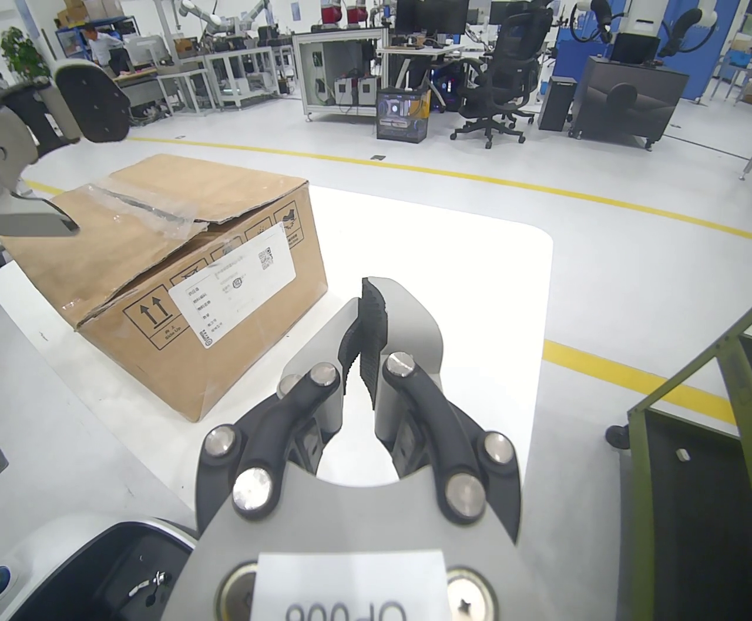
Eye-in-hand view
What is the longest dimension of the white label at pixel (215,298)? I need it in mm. about 124 mm
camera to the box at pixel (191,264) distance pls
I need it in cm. about 23.0 cm
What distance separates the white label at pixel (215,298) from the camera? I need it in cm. about 26.0 cm
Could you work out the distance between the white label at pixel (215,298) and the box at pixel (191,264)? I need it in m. about 0.041 m
